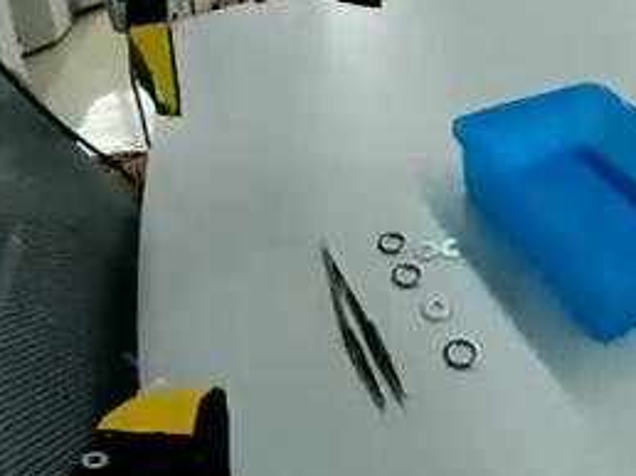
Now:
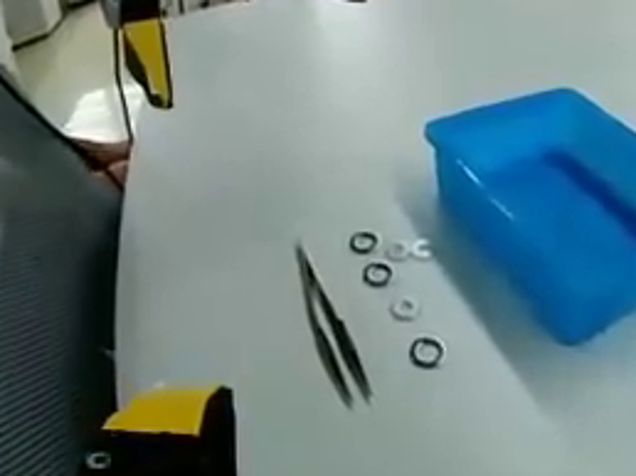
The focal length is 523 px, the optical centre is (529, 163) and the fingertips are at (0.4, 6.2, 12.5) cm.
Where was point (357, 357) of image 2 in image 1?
[389, 360]
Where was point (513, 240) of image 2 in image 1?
[545, 237]
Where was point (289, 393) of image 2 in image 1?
[319, 398]
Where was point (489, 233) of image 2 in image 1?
[520, 230]
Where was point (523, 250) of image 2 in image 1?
[555, 247]
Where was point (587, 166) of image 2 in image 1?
[615, 162]
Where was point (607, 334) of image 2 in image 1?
out of view
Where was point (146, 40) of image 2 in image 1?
[153, 45]
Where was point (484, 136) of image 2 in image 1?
[511, 133]
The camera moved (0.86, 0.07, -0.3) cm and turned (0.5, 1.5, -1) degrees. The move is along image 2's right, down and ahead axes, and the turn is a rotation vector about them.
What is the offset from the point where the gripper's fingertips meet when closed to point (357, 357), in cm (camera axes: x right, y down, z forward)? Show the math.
Match in image 1: (389, 360)
Lens distortion: too large to triangulate
Estimated depth ~ 24.4 cm
Right of the camera ~ -8.8 cm
Down from the camera ~ 10.0 cm
From the fingertips = (right, down, depth) - fingertips = (-8.8, 10.0, 24.4) - (0.4, 6.2, 12.5) = (-9.2, 3.8, 11.9) cm
Between the fingers? no
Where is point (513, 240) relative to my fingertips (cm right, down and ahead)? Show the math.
Match in image 1: (545, 237)
Lens distortion: small
Without the rotation = (545, 237) rotated by (-0.5, -1.5, 1) degrees = (530, 242)
Parallax in x = 530 - 513 = 17 px
Pixels from centre = 530 - 529 = 1 px
Depth = (focal length * move right - pixels from centre * move ahead) / parallax = (523 * 0.86 - 1 * (-0.3)) / 17 = (449.78 - (-0.3)) / 17 = 450.08 / 17 = 26.5 cm
Right of the camera = (x - centre x) * depth / focal length = (513 - 529) * 26.5 / 523 = -0.8 cm
Down from the camera = (y - centre y) * depth / focal length = (240 - 163) * 26.5 / 523 = 3.9 cm
From the fingertips = (right, down, depth) - fingertips = (-0.8, 3.9, 26.5) - (0.4, 6.2, 12.5) = (-1.2, -2.3, 14.0) cm
Between the fingers? no
